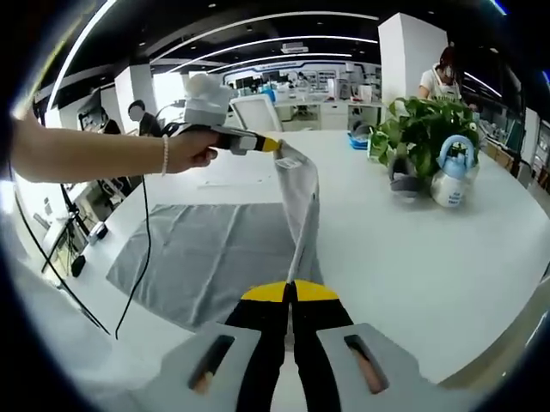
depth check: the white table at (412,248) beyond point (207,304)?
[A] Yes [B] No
A
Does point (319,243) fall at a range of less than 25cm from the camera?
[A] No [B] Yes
A
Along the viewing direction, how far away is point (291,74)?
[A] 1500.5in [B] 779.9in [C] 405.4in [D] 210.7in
D
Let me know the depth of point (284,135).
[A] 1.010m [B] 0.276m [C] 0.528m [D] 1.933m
A
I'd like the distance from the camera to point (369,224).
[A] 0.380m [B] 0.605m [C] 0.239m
A
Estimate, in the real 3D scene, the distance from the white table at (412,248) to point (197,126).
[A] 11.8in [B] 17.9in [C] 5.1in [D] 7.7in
B
